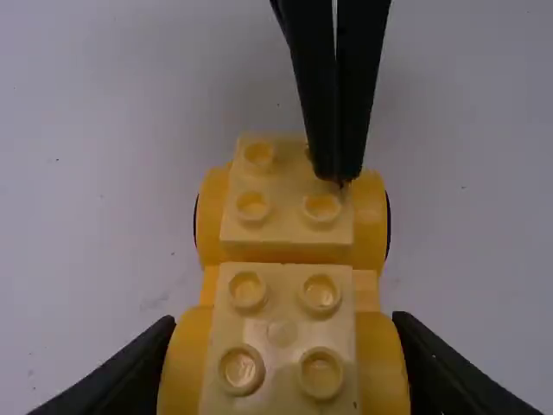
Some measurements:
Prompt: The spot at pixel (332, 326) is how far from the camera? Measure in centimeters. Return JSON.
Response: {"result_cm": 7.5}

Prompt: the spot at pixel (383, 114) or the spot at pixel (11, 252) nearer to camera
Return JSON.
Response: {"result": "spot at pixel (11, 252)"}

Prompt: Distance of the spot at pixel (264, 250) relative to the spot at pixel (13, 306)? Measure in centimeters. Return JSON.
Response: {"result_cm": 10.0}

Prompt: what's the real distance the spot at pixel (43, 392) to the spot at pixel (383, 114)
Measure in centimeters. Return JSON.
Response: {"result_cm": 16.7}

Prompt: distance from camera to the spot at pixel (519, 247)? Measure in centimeters. Return JSON.
Response: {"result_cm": 12.1}

